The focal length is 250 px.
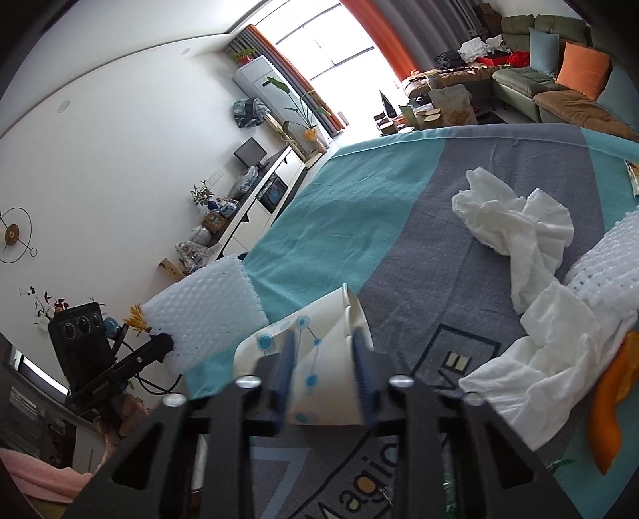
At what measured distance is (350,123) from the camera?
321.1 cm

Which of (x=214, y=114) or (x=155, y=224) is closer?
(x=155, y=224)

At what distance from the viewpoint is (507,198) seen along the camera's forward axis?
0.136 m

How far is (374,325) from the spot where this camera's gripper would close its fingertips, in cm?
4.2

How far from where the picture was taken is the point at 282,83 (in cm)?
242.3

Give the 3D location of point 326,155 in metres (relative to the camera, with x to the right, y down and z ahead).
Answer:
(0.062, -1.548, 2.856)

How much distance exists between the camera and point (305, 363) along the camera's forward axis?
11.1cm

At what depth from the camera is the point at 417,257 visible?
0.546 feet

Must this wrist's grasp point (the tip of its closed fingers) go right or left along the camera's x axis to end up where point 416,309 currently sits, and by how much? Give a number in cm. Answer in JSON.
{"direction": "right", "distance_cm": 5.7}

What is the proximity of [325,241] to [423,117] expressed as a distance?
2.882 ft

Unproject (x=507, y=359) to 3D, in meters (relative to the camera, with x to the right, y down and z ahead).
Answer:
(0.080, 0.036, 0.079)

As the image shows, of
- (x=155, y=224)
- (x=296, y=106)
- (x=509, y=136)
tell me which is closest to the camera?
(x=509, y=136)

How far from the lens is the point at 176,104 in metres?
1.780

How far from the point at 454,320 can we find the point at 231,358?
19.8 cm

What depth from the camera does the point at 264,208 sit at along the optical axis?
6.949 feet

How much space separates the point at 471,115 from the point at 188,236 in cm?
208.8

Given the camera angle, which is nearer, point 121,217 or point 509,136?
point 509,136

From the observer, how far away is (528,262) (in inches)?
3.64

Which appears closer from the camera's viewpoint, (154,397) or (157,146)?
(154,397)

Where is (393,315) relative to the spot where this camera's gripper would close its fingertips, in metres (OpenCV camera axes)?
(0.045, -0.012, 0.022)

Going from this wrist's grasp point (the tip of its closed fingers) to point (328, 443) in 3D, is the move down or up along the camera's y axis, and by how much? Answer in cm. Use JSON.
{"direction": "down", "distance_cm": 6.1}

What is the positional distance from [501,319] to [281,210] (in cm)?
235.0

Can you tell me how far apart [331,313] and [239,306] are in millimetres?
125

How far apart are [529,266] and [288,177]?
104.14 inches

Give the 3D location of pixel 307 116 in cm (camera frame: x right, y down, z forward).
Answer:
(-19.3, -217.1, 281.0)

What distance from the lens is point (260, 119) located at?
8.415 ft

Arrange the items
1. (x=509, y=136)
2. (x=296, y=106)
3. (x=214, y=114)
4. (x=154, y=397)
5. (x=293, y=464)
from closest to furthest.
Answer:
(x=293, y=464) < (x=509, y=136) < (x=154, y=397) < (x=214, y=114) < (x=296, y=106)
